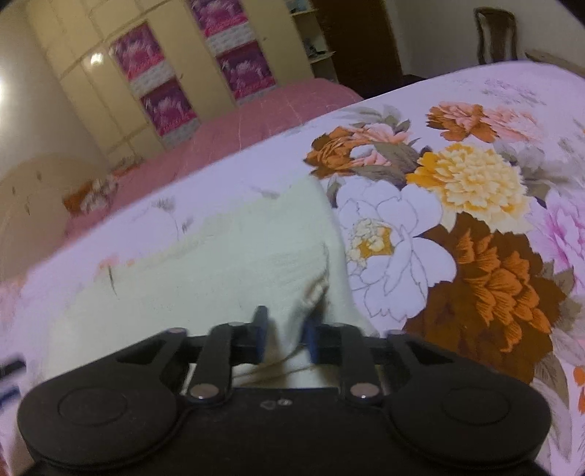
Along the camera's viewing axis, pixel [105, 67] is 156.1 centimetres out.
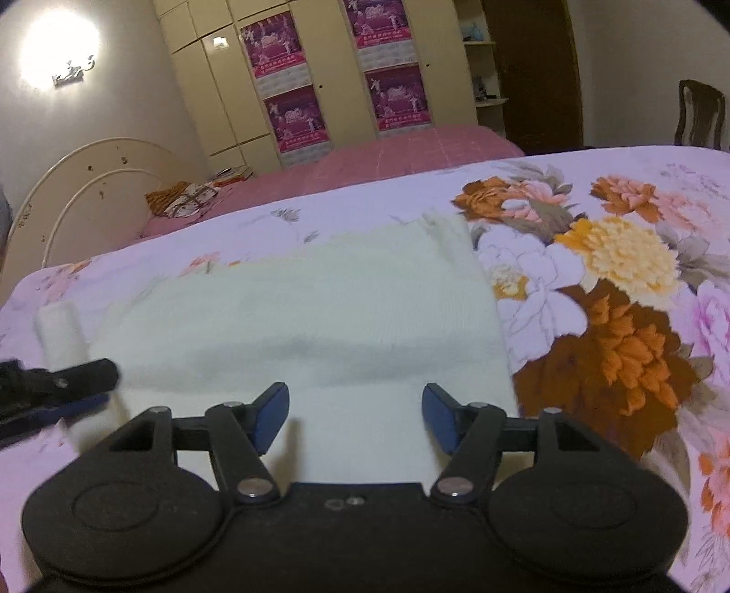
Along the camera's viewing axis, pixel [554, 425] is 7.8 centimetres out.
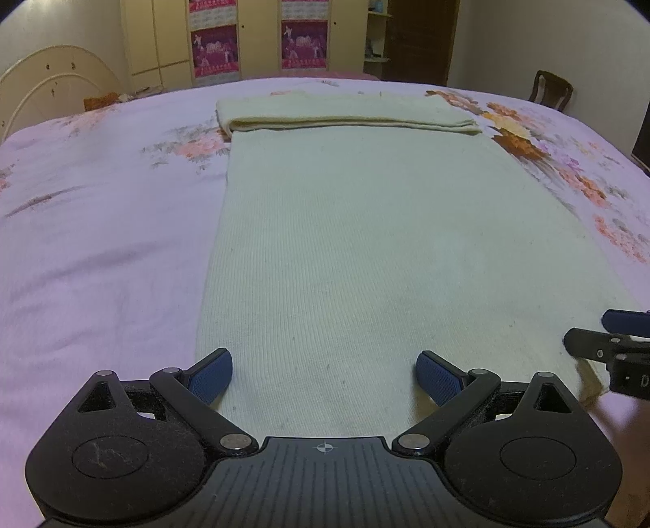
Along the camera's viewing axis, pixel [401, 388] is 13.5 centimetres out.
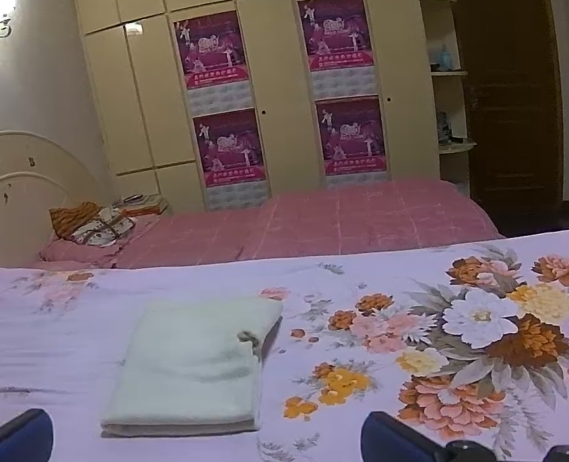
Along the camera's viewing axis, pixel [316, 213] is 208.0 centimetres out.
